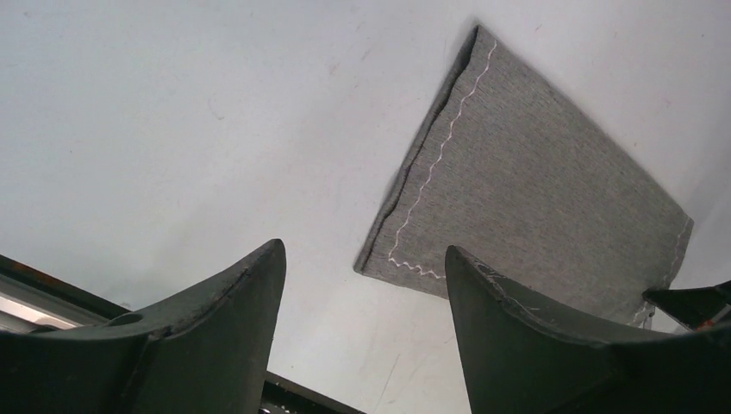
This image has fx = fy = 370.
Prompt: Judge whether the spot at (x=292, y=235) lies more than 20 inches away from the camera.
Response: no

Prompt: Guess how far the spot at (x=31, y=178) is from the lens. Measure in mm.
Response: It's 229 millimeters away.

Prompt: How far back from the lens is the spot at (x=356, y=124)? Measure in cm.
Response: Its depth is about 30.7 centimeters.

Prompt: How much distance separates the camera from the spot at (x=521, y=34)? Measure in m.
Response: It's roughly 0.351 meters from the lens.

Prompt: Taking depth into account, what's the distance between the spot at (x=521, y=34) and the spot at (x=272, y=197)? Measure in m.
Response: Looks like 0.278 meters.

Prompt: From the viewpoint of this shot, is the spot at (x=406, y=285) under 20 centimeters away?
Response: no

